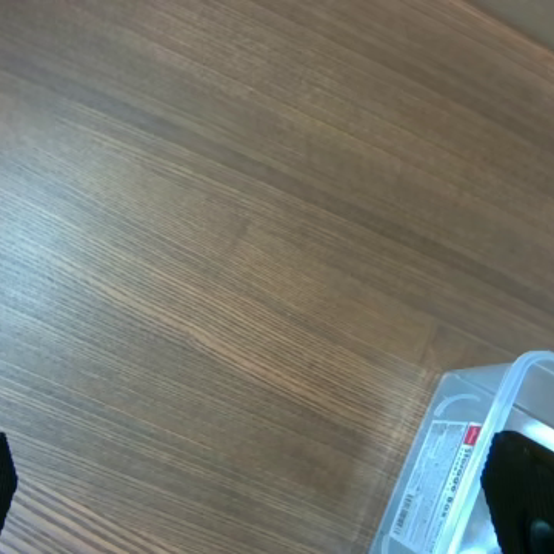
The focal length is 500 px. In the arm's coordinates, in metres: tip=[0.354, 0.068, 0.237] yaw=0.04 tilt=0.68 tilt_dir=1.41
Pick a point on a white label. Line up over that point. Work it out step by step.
White label: pixel (447, 471)
Spot straight below the gripper: (189, 404)
Gap right in the image ≈ 0.149 m
Gap up in the image ≈ -0.035 m
Image right, in the arm's axes = (cos(yaw), sin(yaw)) = (cos(0.04), sin(0.04)) = (0.999, 0.040)
Image up, in the arm's axes = (-sin(yaw), cos(yaw)) = (-0.040, 0.999)
Move = gap right · image right + gap up · image up = 0.149 · (0.999, 0.040) + (-0.035) · (-0.040, 0.999) = (0.150, -0.029) m
Goal = tip + move = (0.354, 0.068) + (0.150, -0.029) = (0.504, 0.039) m
Distance to move = √(0.150² + (-0.029)²) = 0.153 m
Lined up before the move (within 0.02 m)? 0.153 ≥ 0.02, so no
